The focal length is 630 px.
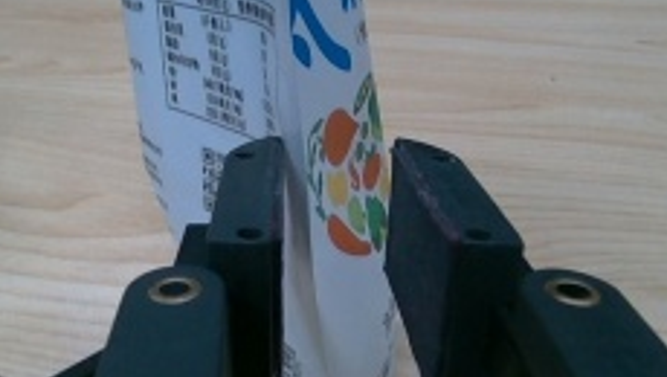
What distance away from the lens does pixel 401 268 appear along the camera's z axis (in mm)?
95

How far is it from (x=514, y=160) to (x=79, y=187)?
177mm

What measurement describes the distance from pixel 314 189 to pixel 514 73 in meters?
0.21

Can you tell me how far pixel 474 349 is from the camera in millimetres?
79

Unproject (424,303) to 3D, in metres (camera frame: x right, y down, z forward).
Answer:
(0.012, 0.015, 0.085)

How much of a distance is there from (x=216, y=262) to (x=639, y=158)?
0.691ft

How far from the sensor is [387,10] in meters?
0.35

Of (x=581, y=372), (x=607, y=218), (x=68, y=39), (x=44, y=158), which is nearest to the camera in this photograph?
(x=581, y=372)

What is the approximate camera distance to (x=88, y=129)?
0.958 ft

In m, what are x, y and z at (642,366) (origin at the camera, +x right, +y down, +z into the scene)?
(0.029, 0.017, 0.061)

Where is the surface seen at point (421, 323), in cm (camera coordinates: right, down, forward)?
(1.2, 1.8, 8.6)

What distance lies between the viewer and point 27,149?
0.933 feet

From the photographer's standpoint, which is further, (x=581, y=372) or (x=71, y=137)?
(x=71, y=137)

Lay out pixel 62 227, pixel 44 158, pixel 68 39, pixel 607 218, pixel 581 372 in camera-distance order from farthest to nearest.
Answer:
1. pixel 68 39
2. pixel 44 158
3. pixel 62 227
4. pixel 607 218
5. pixel 581 372

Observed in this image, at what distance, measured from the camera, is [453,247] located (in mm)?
76

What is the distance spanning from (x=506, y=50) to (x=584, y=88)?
0.05 metres

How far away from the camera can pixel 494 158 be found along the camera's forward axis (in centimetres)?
24.9

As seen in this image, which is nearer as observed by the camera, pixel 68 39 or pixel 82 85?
pixel 82 85

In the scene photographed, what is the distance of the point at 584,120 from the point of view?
10.29 inches

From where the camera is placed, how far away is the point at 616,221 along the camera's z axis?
218 mm

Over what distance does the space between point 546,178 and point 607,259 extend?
0.04 metres

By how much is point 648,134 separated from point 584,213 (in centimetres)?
5.4

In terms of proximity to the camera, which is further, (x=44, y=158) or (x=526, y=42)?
(x=526, y=42)
